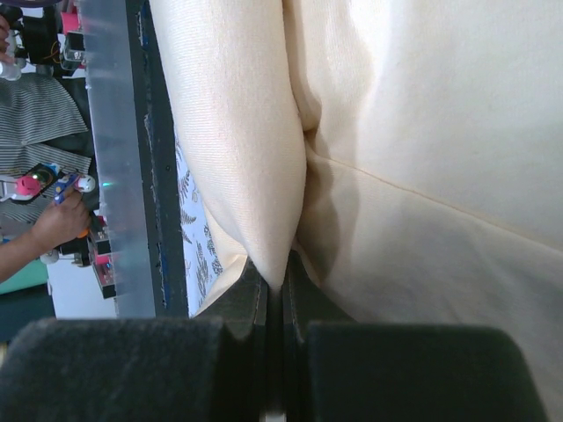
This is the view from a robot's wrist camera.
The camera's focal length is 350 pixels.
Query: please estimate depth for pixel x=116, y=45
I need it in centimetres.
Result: 41.6
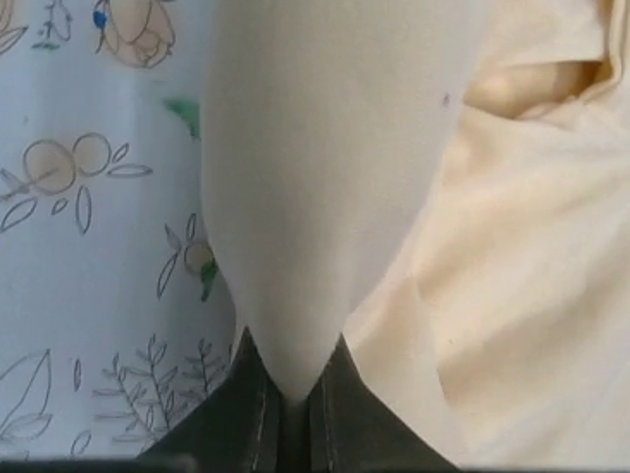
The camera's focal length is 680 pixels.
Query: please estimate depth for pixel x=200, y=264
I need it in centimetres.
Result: 17.3
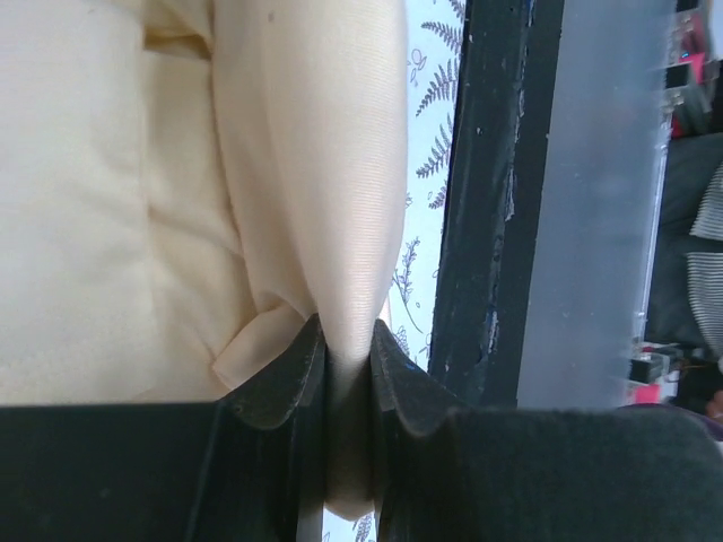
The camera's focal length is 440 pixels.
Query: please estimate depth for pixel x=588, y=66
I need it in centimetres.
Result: 38.5
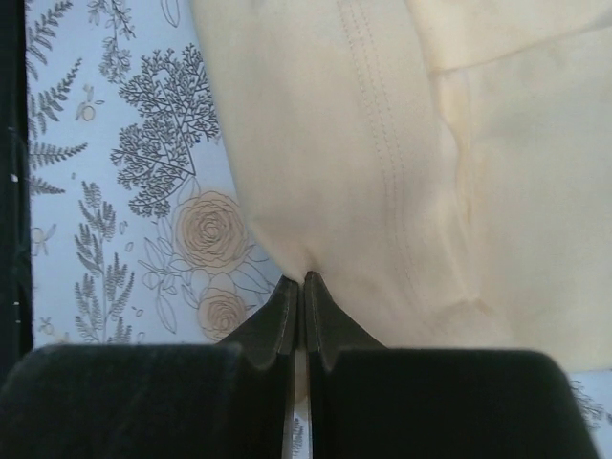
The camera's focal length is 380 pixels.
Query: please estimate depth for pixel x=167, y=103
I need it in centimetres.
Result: 18.2
